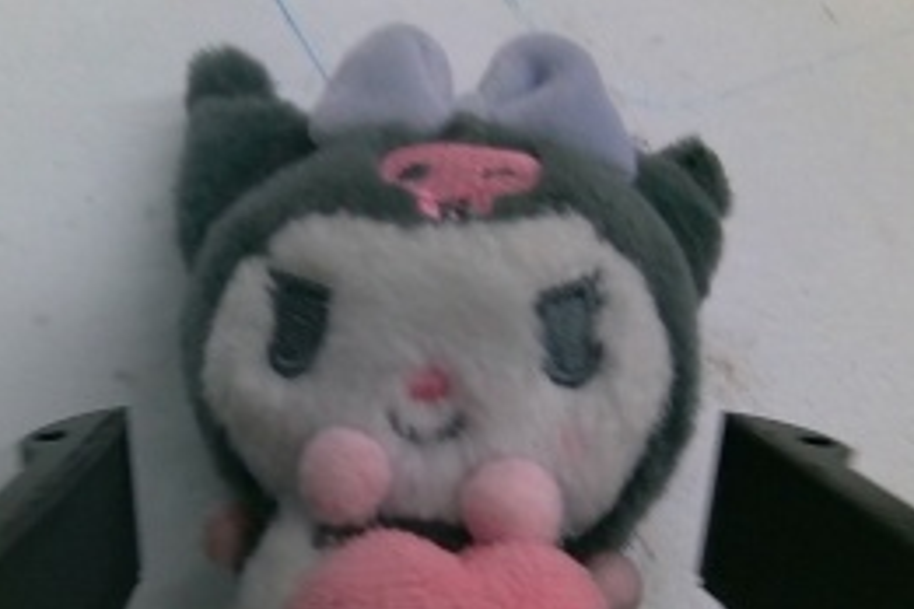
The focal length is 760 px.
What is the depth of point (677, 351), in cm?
8.2
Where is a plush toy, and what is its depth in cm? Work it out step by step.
Location: (453, 253)
Opposite edges: (204, 430), (688, 430)
Apparent span = 688 - 204 = 484 px
Real span ~ 5.3 cm
Depth = focal length * real span / apparent span = 760 * 5.3 / 484 = 8.3 cm
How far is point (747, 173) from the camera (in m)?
0.171
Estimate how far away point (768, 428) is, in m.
0.093
